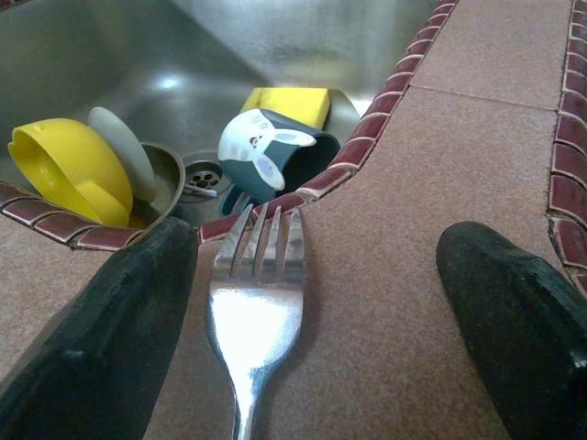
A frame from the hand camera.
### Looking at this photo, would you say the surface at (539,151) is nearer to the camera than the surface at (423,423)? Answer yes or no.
no

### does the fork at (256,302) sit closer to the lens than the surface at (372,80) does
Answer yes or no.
yes

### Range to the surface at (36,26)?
about 37.7cm

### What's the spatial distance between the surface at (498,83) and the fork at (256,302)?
about 14.9cm

